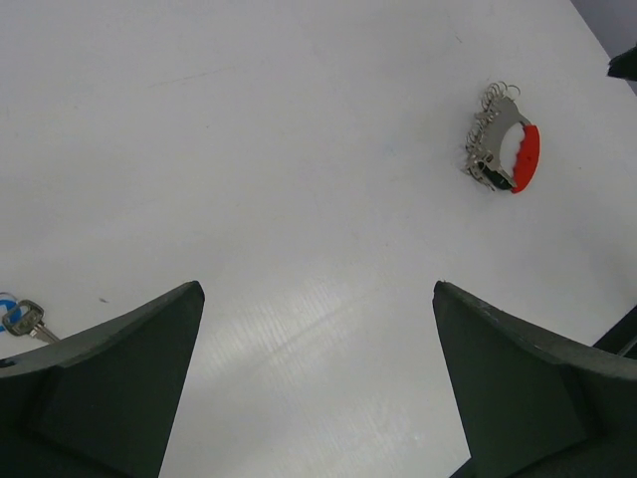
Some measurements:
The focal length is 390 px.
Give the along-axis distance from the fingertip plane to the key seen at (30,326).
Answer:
5.0 centimeters
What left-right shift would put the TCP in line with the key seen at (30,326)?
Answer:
left: 20.9 centimeters
